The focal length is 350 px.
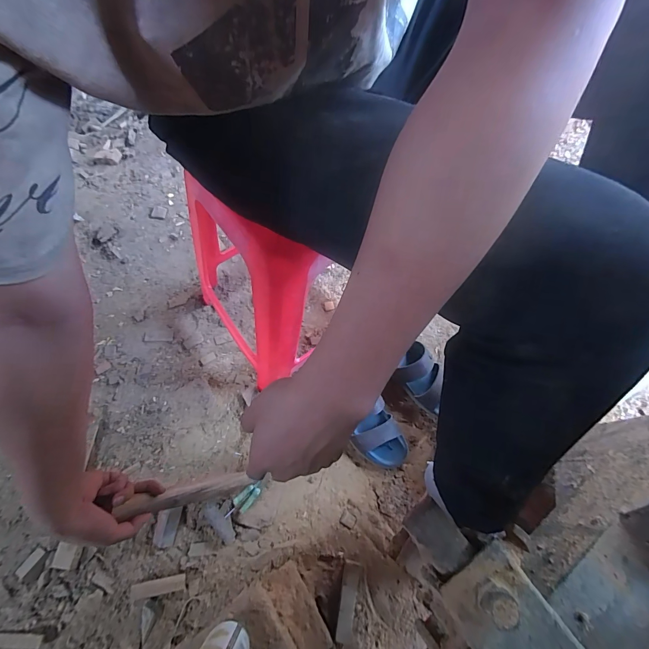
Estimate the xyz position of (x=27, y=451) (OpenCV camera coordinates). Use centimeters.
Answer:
(-25.4, 10.8, 29.5)

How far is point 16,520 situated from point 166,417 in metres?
0.325

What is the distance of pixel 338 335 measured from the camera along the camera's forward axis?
0.213m

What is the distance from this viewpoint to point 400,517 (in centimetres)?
70.8

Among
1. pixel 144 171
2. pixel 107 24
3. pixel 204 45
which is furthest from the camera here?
pixel 144 171

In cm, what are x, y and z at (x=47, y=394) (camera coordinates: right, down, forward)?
(-22.7, 5.7, 28.3)

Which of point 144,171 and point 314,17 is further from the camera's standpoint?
point 144,171

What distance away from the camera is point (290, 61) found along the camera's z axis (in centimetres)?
22.5

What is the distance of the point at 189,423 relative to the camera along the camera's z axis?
2.496ft

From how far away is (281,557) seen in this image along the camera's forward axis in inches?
26.28

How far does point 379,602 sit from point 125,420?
63.4cm

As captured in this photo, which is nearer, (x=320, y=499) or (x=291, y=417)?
(x=291, y=417)

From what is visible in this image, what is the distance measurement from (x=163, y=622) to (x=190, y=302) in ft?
2.148

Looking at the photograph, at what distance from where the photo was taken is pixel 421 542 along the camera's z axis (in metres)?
0.317

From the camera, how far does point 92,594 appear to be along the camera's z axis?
24.92 inches

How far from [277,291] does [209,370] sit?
0.422 metres

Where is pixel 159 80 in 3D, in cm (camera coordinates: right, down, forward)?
(-10.2, -15.2, 21.5)

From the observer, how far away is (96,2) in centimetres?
16.6

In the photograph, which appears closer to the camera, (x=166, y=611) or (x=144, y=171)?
(x=166, y=611)

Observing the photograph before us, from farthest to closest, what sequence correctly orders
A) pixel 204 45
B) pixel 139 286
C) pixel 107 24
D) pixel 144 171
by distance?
pixel 144 171
pixel 139 286
pixel 204 45
pixel 107 24

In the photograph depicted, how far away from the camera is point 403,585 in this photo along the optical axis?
0.662 metres

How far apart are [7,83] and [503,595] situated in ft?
1.403

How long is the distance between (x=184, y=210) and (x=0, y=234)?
887 mm
